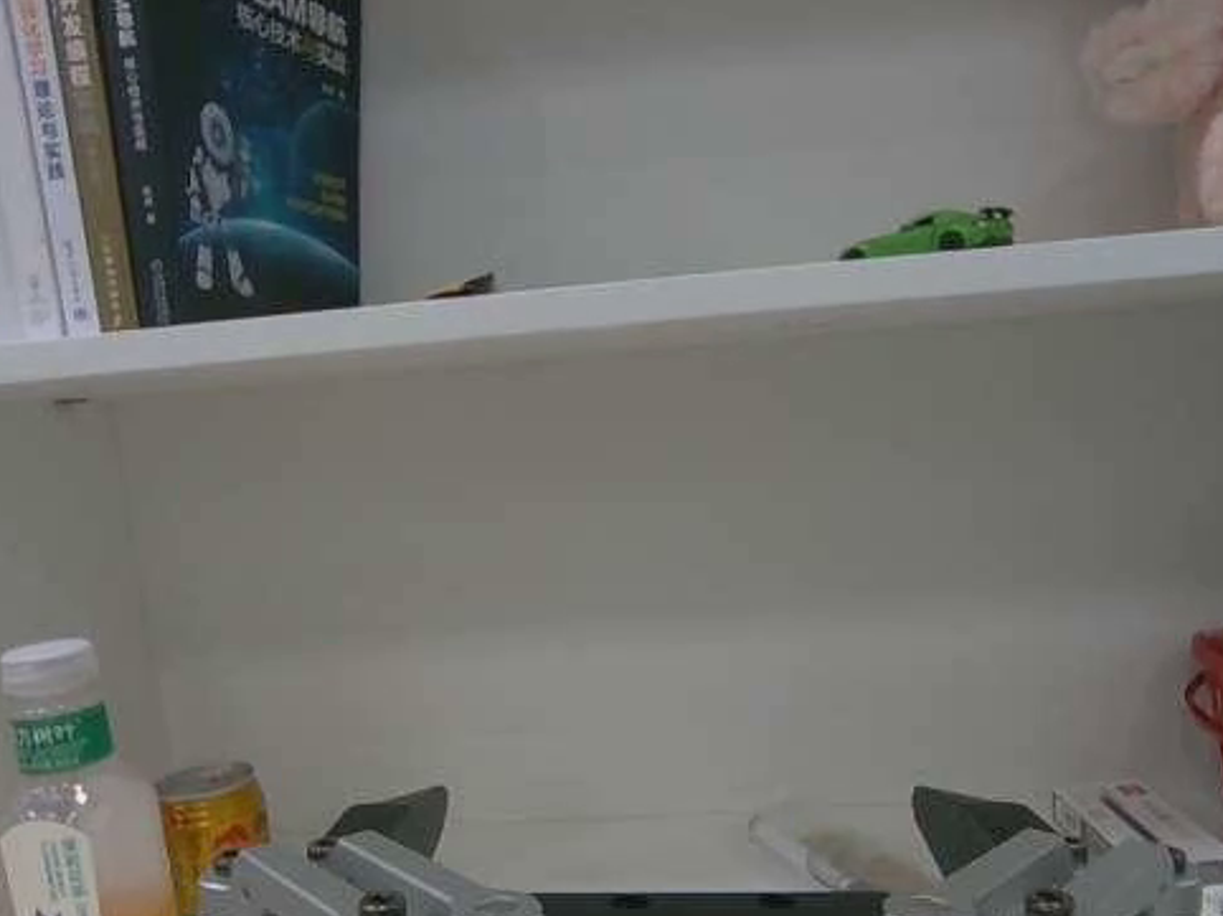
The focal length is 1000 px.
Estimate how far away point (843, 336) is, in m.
0.643
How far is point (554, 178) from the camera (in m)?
0.641
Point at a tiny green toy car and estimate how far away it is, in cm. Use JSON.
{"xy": [932, 229], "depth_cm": 45.5}
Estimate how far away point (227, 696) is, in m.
0.723
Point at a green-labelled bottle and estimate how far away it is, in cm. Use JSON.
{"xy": [69, 843], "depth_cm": 45.9}
